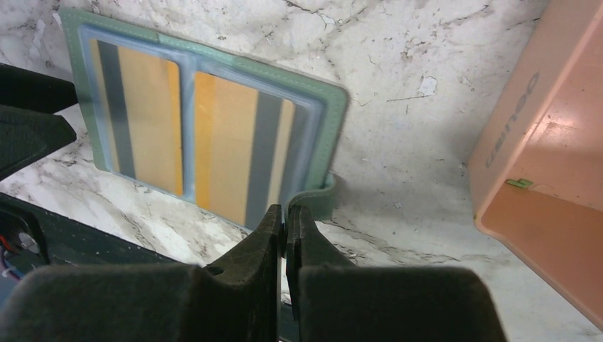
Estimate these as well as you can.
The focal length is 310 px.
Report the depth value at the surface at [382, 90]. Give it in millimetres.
131 mm.
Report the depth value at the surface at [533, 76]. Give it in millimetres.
88 mm.
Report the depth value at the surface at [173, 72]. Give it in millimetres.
166 mm.
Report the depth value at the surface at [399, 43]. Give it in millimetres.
120 mm.
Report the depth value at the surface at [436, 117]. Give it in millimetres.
128 mm.
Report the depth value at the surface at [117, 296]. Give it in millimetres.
32 mm.
